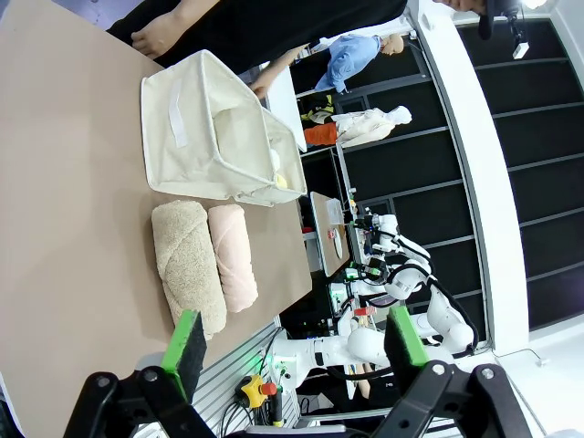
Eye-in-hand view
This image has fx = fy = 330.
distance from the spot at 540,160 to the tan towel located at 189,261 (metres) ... 4.54
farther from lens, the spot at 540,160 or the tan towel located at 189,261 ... spot at 540,160
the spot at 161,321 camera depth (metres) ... 0.47
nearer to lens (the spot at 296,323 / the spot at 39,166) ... spot at 39,166
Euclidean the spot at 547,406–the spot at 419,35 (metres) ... 4.68
